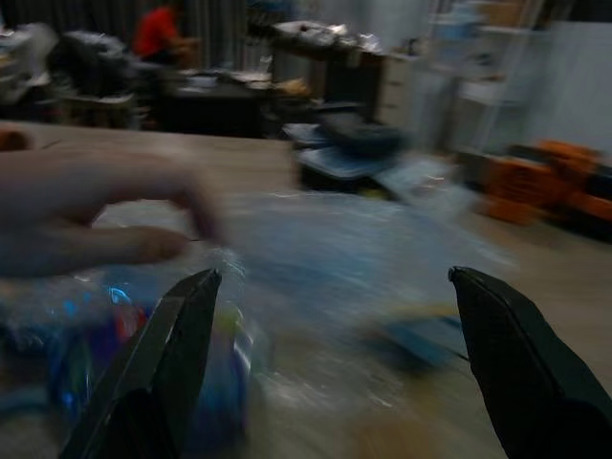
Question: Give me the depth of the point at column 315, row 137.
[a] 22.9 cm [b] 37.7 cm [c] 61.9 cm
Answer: [c] 61.9 cm

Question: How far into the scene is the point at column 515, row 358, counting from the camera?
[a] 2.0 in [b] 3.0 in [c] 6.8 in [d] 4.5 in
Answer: [b] 3.0 in

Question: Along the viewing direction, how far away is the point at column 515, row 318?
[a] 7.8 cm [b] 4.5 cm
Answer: [a] 7.8 cm

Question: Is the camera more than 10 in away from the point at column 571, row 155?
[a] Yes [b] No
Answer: [a] Yes

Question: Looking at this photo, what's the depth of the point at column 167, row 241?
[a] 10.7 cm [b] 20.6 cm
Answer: [b] 20.6 cm

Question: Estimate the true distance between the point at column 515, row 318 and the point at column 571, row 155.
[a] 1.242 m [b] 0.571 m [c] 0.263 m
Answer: [b] 0.571 m

